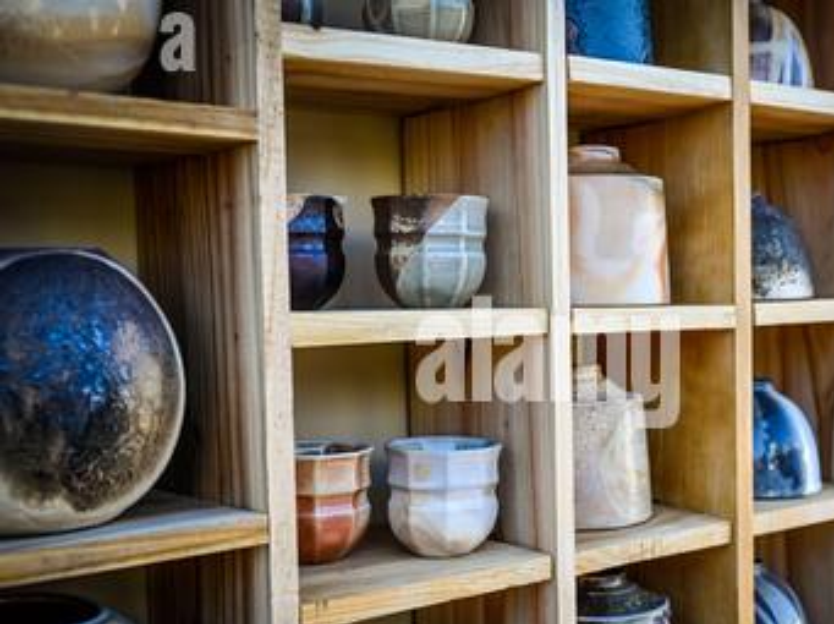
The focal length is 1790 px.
- point-to-point distance the ceramic vase at (617, 231)–the small ceramic pot at (443, 493): 0.3m
- point-to-point distance the spot at (101, 520)–the lidded ceramic jar at (610, 453): 0.4m
- point-to-point distance the spot at (260, 419)–the spot at (531, 595): 0.3m
